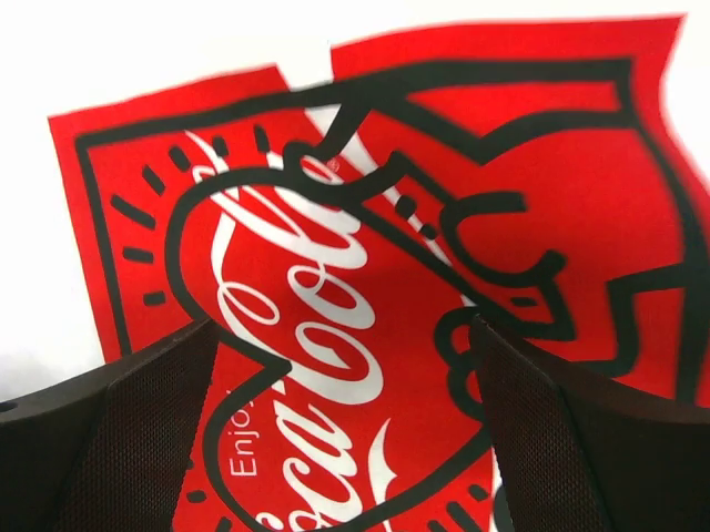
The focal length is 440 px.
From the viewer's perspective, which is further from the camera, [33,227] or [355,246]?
[33,227]

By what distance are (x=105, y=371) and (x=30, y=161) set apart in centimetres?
15.9

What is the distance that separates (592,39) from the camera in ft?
0.47

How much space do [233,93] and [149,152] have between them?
0.05 m

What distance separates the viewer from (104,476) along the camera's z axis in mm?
83

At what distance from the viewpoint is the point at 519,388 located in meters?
0.10

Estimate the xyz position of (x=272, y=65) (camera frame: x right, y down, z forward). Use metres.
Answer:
(-0.033, -0.078, 0.168)

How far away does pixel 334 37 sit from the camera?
0.527 feet

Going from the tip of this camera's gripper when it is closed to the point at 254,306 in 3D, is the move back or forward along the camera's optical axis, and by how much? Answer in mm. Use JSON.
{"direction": "forward", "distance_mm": 39}

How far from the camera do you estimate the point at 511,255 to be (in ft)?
0.53

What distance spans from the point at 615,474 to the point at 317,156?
0.14 m

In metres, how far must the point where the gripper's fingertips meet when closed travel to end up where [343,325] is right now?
0.03

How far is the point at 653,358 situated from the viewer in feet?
0.51

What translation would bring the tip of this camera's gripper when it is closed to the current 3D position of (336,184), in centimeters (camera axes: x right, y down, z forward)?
(-0.2, -5.2, 2.1)

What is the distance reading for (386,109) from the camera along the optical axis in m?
0.16

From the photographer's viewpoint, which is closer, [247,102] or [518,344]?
[518,344]

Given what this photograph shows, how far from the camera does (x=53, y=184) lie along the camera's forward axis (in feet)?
0.66

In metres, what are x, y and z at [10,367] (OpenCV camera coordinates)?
(-0.182, 0.052, 0.225)

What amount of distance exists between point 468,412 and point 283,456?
8.6 cm

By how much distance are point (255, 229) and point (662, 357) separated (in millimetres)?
162

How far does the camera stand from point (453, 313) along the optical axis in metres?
0.17

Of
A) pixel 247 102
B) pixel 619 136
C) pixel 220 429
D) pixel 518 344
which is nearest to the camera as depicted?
pixel 518 344

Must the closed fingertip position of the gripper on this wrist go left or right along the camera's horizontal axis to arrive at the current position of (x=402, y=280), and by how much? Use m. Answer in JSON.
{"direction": "right", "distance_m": 0.023}

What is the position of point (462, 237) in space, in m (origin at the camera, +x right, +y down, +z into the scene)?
(0.039, -0.011, 0.163)

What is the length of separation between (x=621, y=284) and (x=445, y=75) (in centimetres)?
9.7

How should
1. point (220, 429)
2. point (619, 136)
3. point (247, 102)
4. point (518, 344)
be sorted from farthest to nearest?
point (220, 429), point (247, 102), point (619, 136), point (518, 344)

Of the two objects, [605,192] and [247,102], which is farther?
[247,102]
